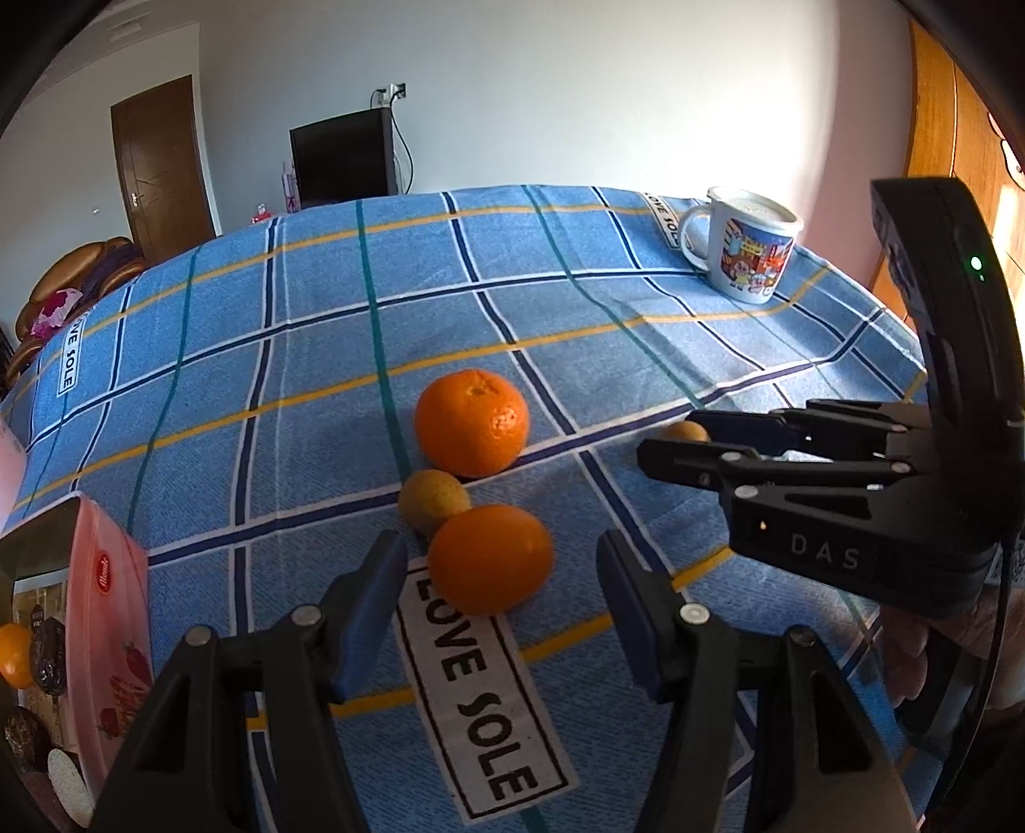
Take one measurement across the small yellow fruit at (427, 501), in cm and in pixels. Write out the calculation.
Real size ≈ 2.4 cm
Edges: (403, 519), (457, 480)
Size in pixels = √((457 − 403)² + (519 − 480)²) = 67 px
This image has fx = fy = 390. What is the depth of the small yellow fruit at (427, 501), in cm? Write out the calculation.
Distance from the camera = focal length × real size ÷ size in pixels = 390 × 2.4 ÷ 67 = 14.0 cm
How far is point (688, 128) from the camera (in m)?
0.700
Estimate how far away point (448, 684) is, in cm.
10.5
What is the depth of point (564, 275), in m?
0.294
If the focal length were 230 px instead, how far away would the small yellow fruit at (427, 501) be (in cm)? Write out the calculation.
Distance from the camera = focal length × real size ÷ size in pixels = 230 × 2.4 ÷ 67 = 8.2 cm
